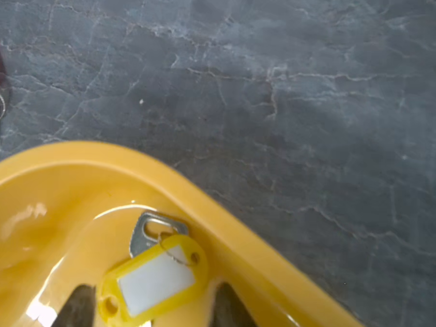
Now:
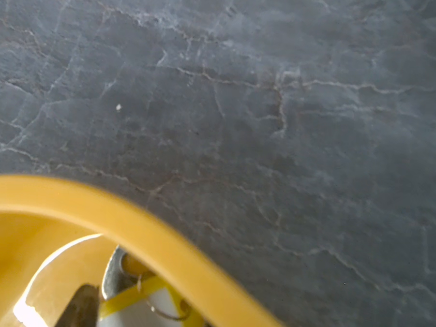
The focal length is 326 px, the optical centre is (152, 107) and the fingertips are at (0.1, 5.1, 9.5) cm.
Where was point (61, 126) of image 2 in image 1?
[95, 119]
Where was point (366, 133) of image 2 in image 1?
[341, 113]
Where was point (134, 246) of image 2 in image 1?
[165, 189]
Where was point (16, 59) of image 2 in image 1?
[58, 67]
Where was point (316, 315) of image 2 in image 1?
[306, 260]
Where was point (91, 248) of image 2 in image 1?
[119, 218]
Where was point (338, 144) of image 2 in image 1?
[319, 123]
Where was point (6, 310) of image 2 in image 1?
[50, 271]
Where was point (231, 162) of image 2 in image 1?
[233, 141]
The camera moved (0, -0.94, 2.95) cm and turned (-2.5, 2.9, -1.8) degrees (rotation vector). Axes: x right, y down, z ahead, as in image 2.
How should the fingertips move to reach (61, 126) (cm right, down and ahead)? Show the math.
Same point in image 1: (95, 119)
Lens distortion: small
Corrected for the turn = (95, 119) rotated by (2.5, -2.9, 1.8) degrees = (78, 103)
Parallax in y = 103 - 126 = -23 px
Pixels from centre = 103 - 107 = -4 px
Depth = (focal length × move down - pixels from centre × move ahead) / parallax = (326 × (-0.94) - (-4) × 2.95) / (-23) = (-306.44 - (-11.8)) / (-23) = -294.64 / (-23) = 12.8 cm
Right of the camera = (x - centre x) × depth / focal length = (61 - 152) × 12.8 / 326 = -3.6 cm
Down from the camera = (y - centre y) × depth / focal length = (126 - 107) × 12.8 / 326 = 0.7 cm
Offset = (right, down, depth) - fingertips = (-3.6, 0.7, 12.8) - (0.1, 5.1, 9.5) = (-3.7, -4.4, 3.3) cm
Is that point where the fingertips would close? no
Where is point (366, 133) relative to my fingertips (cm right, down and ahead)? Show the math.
Same point in image 1: (341, 113)
Lens distortion: small
Corrected for the turn = (341, 113) rotated by (2.5, -2.9, 1.8) degrees = (319, 104)
Parallax in x = 319 - 366 = -47 px
Pixels from centre = 319 - 152 = 167 px
Depth = (focal length × move right - pixels from centre × move ahead) / parallax = (326 × 0 - 167 × 2.95) / (-47) = (0 - 492.65) / (-47) = -492.65 / (-47) = 10.5 cm
Right of the camera = (x - centre x) × depth / focal length = (366 - 152) × 10.5 / 326 = 6.9 cm
Down from the camera = (y - centre y) × depth / focal length = (133 - 107) × 10.5 / 326 = 0.8 cm
Offset = (right, down, depth) - fingertips = (6.9, 0.8, 10.5) - (0.1, 5.1, 9.5) = (6.8, -4.3, 1.0) cm
Is that point where the fingertips would close? no
